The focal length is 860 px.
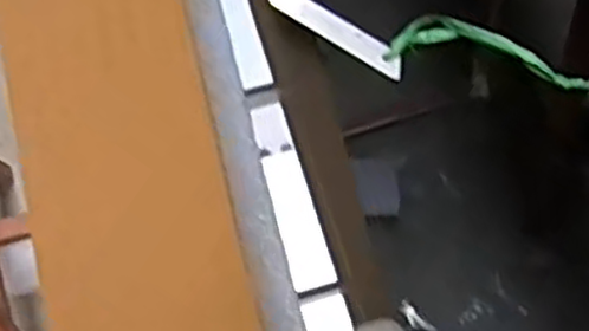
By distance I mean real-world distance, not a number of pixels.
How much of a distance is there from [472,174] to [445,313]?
231mm

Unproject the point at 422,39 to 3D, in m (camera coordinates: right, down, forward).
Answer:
(0.081, -0.080, 0.541)

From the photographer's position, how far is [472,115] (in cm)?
136.7

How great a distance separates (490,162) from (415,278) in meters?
0.227

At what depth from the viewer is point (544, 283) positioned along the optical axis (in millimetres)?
1312

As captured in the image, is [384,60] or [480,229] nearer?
[384,60]

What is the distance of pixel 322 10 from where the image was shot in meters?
0.544

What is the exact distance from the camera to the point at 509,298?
1337mm

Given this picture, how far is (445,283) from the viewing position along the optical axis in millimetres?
1390

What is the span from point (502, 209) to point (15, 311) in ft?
2.434

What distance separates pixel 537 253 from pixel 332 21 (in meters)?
0.885

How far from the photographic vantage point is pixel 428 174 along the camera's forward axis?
4.648ft

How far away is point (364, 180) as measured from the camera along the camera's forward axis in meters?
1.375

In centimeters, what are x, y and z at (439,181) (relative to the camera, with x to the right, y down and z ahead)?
(23.7, 2.6, 139.3)

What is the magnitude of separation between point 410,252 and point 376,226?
2.92 inches

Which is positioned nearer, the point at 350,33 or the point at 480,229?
the point at 350,33

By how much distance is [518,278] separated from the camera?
1334mm

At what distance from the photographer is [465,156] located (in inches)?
54.35

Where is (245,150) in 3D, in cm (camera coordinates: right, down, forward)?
(-2.9, -0.9, 51.6)

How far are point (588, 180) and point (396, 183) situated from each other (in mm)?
293
